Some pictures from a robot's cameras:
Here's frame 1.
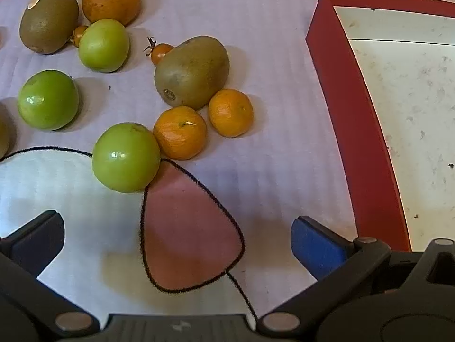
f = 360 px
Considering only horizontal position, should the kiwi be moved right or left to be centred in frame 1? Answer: right
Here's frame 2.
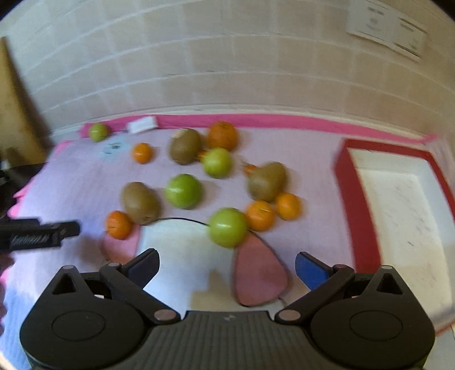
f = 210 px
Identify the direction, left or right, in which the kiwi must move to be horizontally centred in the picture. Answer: right
